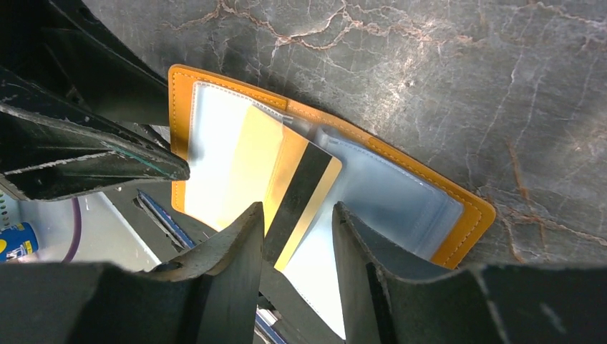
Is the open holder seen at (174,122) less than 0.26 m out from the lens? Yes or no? Yes
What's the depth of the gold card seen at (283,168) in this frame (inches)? 6.1 in
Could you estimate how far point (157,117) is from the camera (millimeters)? 184 mm
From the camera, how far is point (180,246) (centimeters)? 25.5 cm
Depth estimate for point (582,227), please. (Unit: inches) 4.1 in
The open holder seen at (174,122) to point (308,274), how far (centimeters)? 11.0 cm
